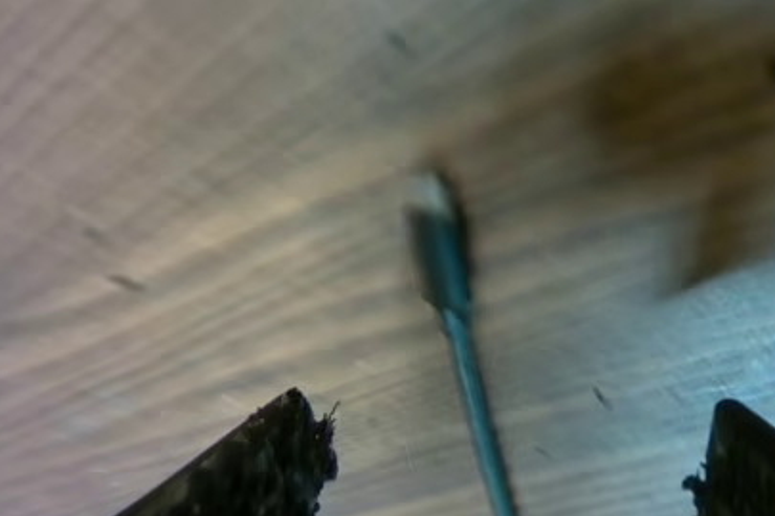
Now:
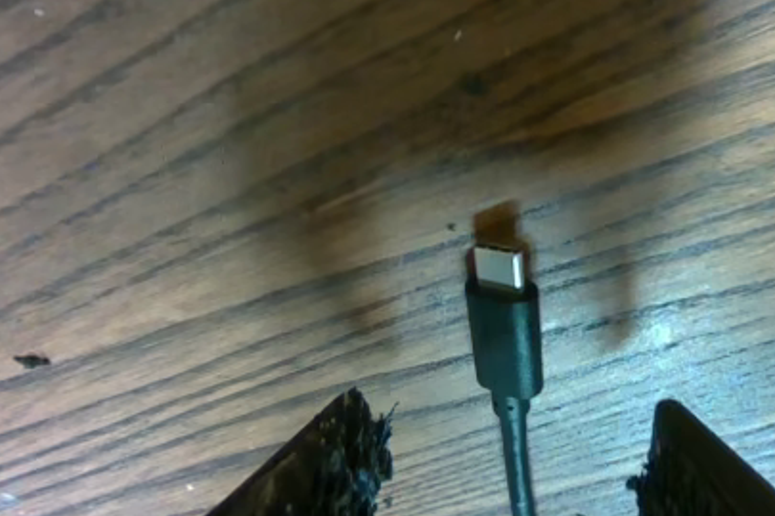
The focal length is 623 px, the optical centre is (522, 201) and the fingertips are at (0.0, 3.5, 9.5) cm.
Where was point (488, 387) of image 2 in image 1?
[429, 301]
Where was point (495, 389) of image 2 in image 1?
[434, 302]
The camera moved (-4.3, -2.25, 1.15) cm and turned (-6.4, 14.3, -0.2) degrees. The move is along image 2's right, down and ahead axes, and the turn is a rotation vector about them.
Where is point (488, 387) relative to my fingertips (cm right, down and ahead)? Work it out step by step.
Match in image 1: (429, 301)
Lens distortion: small
Without the rotation = (429, 301) rotated by (6.4, -14.3, 0.2) degrees = (262, 234)
Disparity in x = 262 - 488 = -226 px
Pixels from centre = 262 - 522 = -260 px
Depth = (focal length * move right - pixels from centre * move ahead) / disparity = (623 * (-4.3) - (-260) * 1.15) / (-226) = (-2678.9 - (-299)) / (-226) = -2379.9 / (-226) = 10.5 cm
Right of the camera = (x - centre x) * depth / focal length = (488 - 522) * 10.5 / 623 = -0.6 cm
Down from the camera = (y - centre y) * depth / focal length = (387 - 201) * 10.5 / 623 = 3.1 cm
From the fingertips = (right, down, depth) - fingertips = (-0.6, 3.1, 10.5) - (0.0, 3.5, 9.5) = (-0.6, -0.4, 1.0) cm
Would the fingertips close on that exact spot? maybe
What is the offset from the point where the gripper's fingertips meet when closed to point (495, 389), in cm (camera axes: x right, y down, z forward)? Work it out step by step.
Match in image 1: (434, 302)
Lens distortion: small
Without the rotation = (434, 302) rotated by (6.4, -14.3, 0.2) degrees = (268, 235)
Disparity in x = 268 - 495 = -227 px
Pixels from centre = 268 - 522 = -254 px
Depth = (focal length * move right - pixels from centre * move ahead) / disparity = (623 * (-4.3) - (-254) * 1.15) / (-227) = (-2678.9 - (-292.1)) / (-227) = -2386.8 / (-227) = 10.5 cm
Right of the camera = (x - centre x) * depth / focal length = (495 - 522) * 10.5 / 623 = -0.5 cm
Down from the camera = (y - centre y) * depth / focal length = (389 - 201) * 10.5 / 623 = 3.2 cm
From the fingertips = (right, down, depth) - fingertips = (-0.5, 3.2, 10.5) - (0.0, 3.5, 9.5) = (-0.5, -0.3, 1.0) cm
Would the fingertips close on that exact spot? maybe
